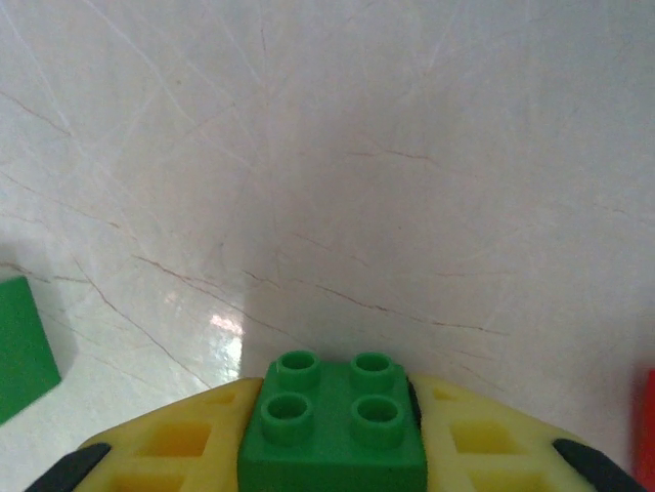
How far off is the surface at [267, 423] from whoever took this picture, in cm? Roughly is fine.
7 cm

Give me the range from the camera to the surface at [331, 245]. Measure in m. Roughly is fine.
0.09 m

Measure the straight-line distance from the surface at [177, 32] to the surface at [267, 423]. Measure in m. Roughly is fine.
0.08 m

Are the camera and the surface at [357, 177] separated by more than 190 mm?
no

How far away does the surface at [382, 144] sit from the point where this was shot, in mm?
84 mm

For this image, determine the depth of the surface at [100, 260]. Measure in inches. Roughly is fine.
4 in

